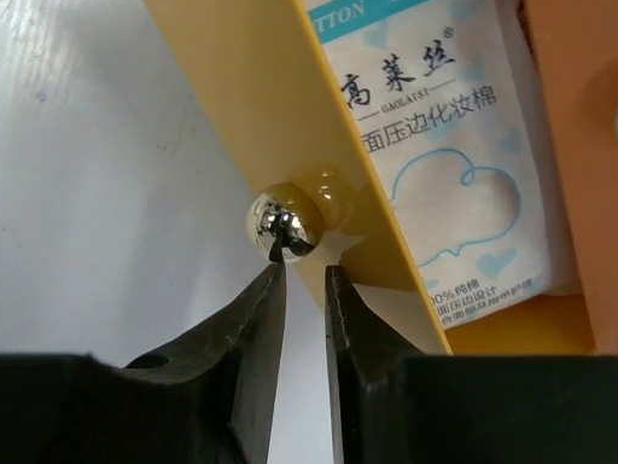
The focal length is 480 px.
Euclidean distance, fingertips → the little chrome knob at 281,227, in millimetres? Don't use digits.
twenty-three millimetres
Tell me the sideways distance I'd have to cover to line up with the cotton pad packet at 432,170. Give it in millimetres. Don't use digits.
forty-one millimetres right
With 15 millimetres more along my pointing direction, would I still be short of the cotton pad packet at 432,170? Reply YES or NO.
YES
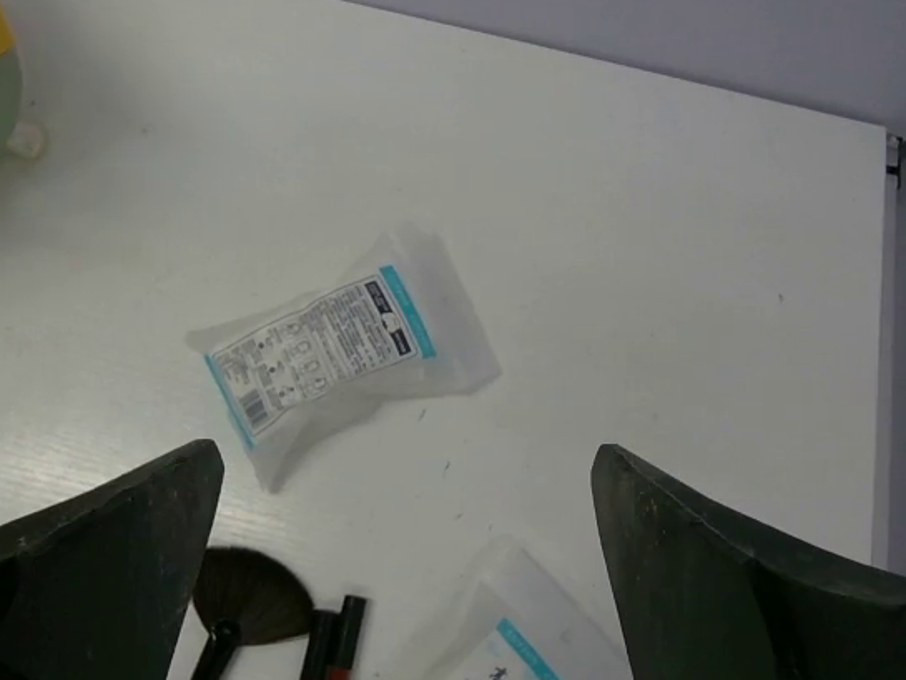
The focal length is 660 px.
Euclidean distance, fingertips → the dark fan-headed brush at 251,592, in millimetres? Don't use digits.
two hundred fifty-three millimetres
